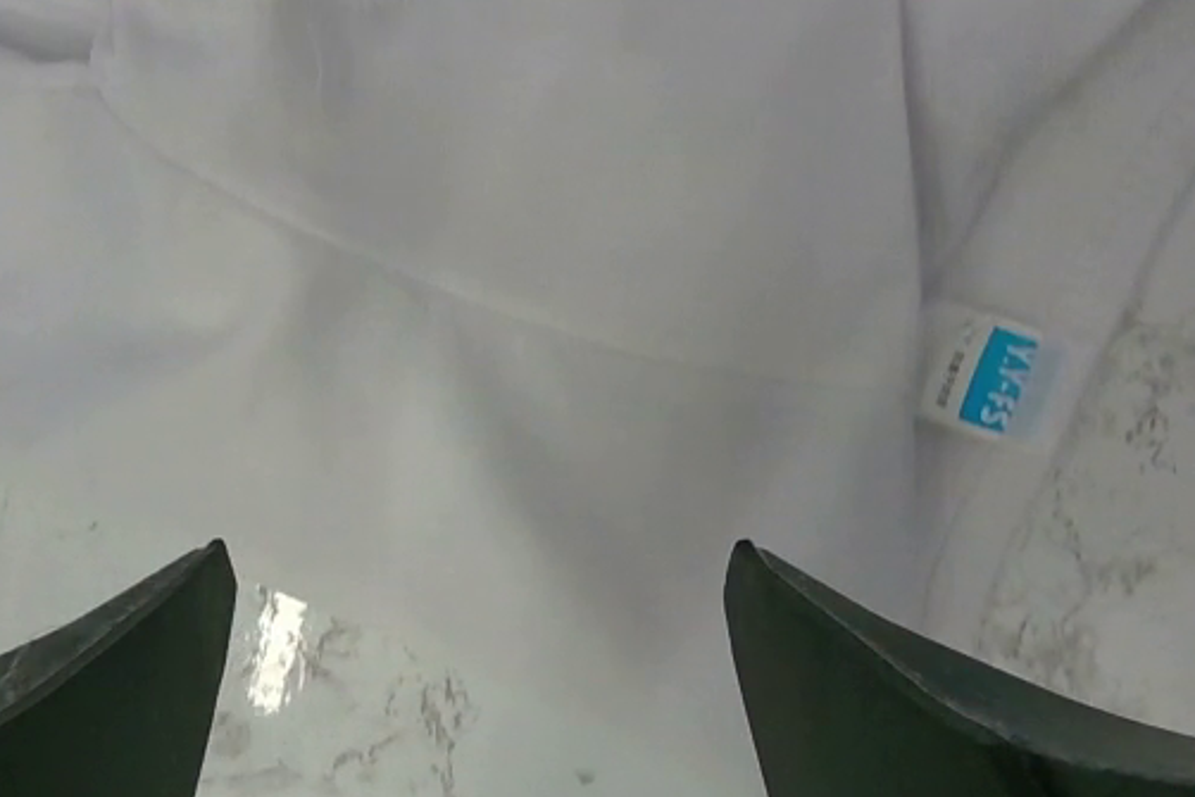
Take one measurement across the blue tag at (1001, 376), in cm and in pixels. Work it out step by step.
True size ≈ 2.1 cm
Opposite edges: (982, 426), (1018, 333)
Size in pixels = √((1018 − 982)² + (426 − 333)²) = 100 px
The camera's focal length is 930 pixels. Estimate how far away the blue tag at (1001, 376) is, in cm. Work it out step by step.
Depth = focal length × true size ÷ size in pixels = 930 × 2.1 ÷ 100 = 19.5 cm
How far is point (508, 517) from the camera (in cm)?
22.3
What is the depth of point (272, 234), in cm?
22.8
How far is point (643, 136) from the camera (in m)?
0.205
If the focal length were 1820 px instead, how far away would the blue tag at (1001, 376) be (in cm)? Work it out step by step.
Depth = focal length × true size ÷ size in pixels = 1820 × 2.1 ÷ 100 = 38.2 cm
